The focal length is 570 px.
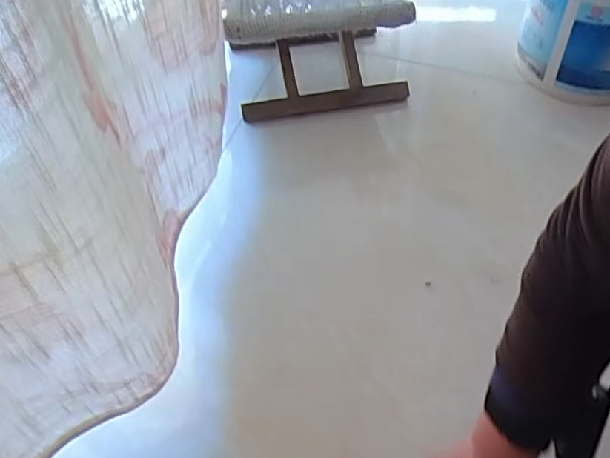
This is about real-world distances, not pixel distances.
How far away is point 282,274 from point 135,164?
0.251m

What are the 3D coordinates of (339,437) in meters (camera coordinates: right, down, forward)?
(0.039, 0.219, 0.611)

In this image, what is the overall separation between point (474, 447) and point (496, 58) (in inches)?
33.07

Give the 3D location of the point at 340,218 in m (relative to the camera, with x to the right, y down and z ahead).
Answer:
(0.053, -0.016, 0.815)

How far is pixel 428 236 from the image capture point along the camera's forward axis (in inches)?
30.25

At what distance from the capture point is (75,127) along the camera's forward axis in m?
0.363

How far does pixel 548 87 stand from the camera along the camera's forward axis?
0.913 m

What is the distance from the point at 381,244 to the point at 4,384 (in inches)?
18.29

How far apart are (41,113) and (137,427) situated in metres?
0.414

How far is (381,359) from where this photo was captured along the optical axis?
2.213ft

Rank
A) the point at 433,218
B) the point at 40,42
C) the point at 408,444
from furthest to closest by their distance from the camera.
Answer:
the point at 433,218, the point at 408,444, the point at 40,42

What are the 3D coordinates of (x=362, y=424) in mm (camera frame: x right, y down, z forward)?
(64, 209, 621)

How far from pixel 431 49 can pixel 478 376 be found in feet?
2.198

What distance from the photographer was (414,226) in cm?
78.2

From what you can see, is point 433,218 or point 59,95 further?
point 433,218

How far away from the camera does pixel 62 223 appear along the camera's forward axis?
377mm

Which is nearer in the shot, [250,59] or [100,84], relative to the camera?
[100,84]

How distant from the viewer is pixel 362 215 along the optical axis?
81.6 cm

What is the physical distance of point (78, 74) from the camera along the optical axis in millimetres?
366

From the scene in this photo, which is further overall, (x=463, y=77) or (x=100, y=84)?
(x=463, y=77)

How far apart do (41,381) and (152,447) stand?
179 mm

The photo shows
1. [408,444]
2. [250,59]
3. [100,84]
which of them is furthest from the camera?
[250,59]

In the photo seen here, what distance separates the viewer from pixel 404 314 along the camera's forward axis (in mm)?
707
